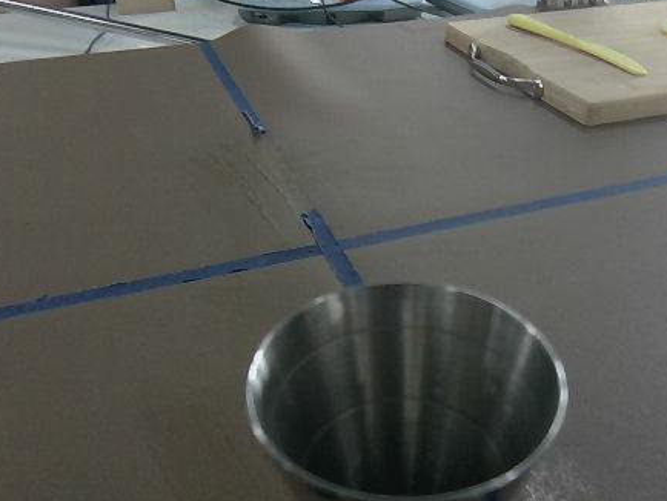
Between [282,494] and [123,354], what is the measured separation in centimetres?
10.2

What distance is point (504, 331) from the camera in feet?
0.575

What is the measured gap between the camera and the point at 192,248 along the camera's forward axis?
0.368 meters

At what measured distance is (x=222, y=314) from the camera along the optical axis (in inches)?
12.60

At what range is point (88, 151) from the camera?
47.7 cm

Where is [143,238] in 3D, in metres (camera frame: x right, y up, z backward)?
(-0.098, 0.006, -0.380)

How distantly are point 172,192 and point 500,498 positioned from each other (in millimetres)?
317

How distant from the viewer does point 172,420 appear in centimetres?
26.6

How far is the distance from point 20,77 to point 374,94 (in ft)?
0.967

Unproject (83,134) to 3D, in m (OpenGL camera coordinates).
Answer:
(-0.170, 0.079, -0.503)

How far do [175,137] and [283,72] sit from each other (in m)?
0.147

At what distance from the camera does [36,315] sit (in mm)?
325

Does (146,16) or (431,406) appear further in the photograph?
(146,16)

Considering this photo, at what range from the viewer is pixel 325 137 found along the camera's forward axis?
1.587ft

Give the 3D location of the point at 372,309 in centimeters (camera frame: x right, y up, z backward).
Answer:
(1.0, -1.5, -18.4)

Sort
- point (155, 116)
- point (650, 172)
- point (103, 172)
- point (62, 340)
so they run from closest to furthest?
1. point (62, 340)
2. point (650, 172)
3. point (103, 172)
4. point (155, 116)

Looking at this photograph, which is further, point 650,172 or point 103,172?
point 103,172

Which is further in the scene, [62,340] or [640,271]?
[640,271]

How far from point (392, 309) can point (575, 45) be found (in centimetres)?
47.2

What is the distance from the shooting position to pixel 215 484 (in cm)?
23.9

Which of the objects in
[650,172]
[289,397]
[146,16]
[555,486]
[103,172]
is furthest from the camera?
[146,16]

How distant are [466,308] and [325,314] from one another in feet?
0.118

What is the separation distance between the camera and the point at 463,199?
1.319ft
